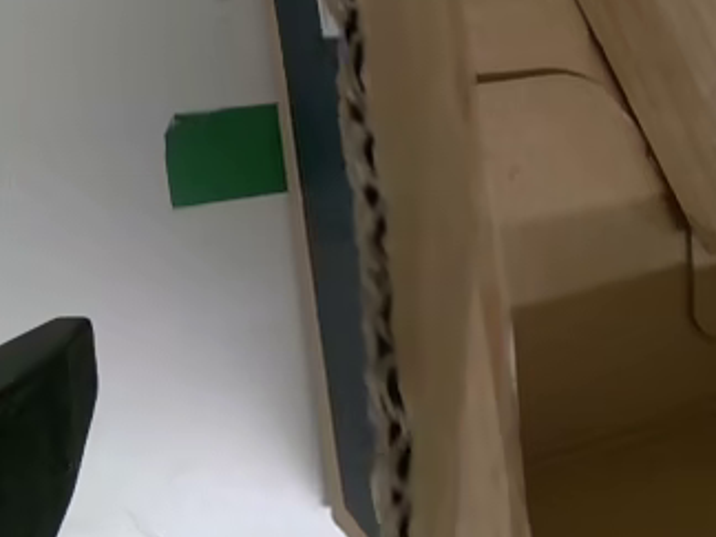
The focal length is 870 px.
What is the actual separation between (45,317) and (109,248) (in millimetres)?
25

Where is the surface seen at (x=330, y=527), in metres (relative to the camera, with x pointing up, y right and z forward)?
(-0.082, -0.009, 0.281)

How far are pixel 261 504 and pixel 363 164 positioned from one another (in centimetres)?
22.2

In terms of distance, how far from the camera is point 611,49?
0.867 feet

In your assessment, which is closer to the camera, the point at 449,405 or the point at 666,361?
the point at 449,405

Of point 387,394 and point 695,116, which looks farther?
point 695,116

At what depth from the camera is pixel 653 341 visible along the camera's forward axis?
11.86 inches

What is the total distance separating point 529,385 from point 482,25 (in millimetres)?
116

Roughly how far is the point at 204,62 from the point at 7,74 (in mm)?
52

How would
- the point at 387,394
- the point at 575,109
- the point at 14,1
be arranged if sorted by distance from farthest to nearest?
the point at 575,109 → the point at 14,1 → the point at 387,394

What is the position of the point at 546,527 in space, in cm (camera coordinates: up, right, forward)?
(-7.6, 5.6, 26.2)

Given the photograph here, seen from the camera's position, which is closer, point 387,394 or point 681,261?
point 387,394

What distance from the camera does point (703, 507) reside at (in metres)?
0.26

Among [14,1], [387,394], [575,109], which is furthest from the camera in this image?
[575,109]

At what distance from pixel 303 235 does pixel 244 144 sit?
0.03 m

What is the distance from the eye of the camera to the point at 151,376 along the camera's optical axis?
249 mm

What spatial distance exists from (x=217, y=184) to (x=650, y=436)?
0.17m

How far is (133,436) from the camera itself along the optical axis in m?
0.25

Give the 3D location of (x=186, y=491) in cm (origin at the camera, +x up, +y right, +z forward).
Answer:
(-6.6, -5.1, 26.1)

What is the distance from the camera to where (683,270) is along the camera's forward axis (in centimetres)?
30.0

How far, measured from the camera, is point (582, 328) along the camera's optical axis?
29.0 cm

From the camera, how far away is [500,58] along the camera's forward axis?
0.849 feet

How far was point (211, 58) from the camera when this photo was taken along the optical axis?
235 millimetres
